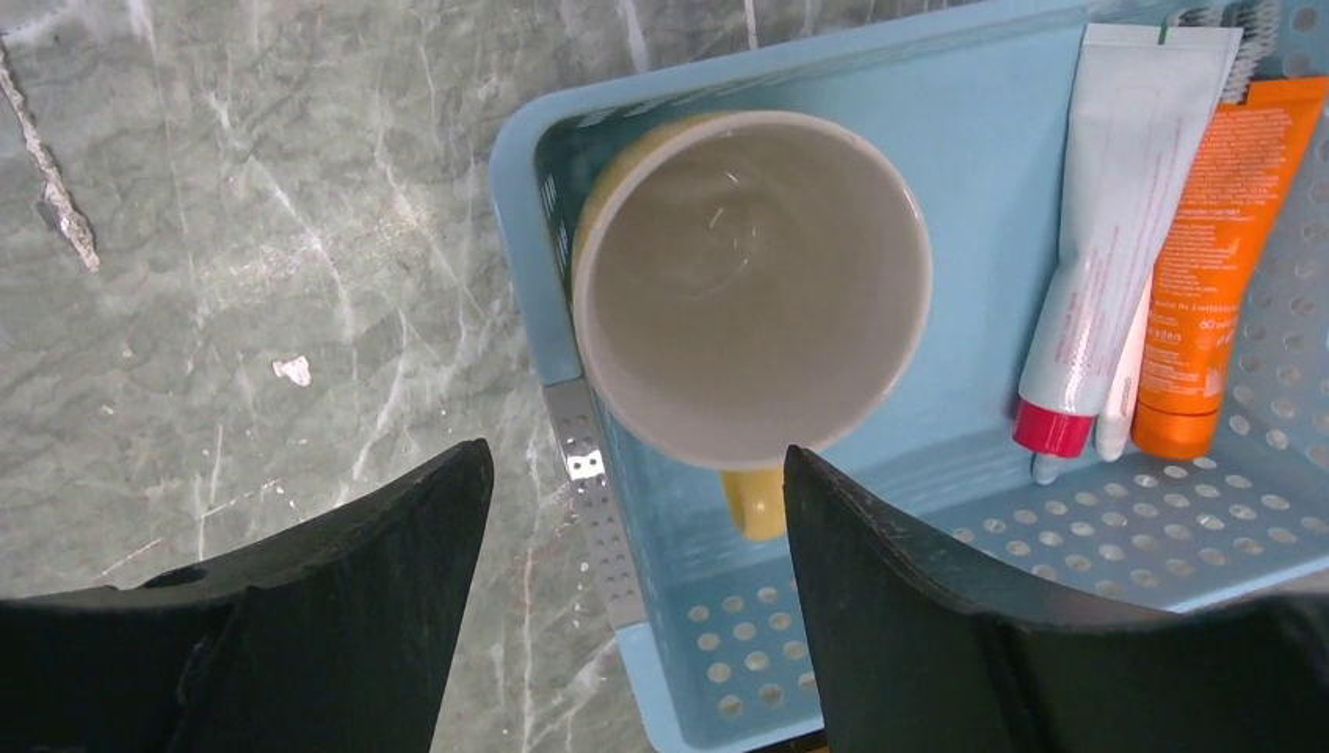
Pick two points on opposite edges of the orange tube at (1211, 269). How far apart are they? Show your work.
Physical span ≈ 14.9 cm
Opposite edges: (1150, 453), (1275, 80)
Span in the image = sqrt((1275 - 1150)^2 + (453 - 80)^2) = 393 px
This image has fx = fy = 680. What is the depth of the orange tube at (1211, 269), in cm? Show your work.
Distance = focal length * physical span / span in the image = 680 * 14.9 / 393 = 25.8 cm
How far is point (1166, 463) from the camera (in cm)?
30.5
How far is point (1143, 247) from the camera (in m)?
0.25
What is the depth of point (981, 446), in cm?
30.1
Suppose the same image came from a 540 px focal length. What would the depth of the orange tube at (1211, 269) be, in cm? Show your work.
Distance = focal length * physical span / span in the image = 540 * 14.9 / 393 = 20.5 cm
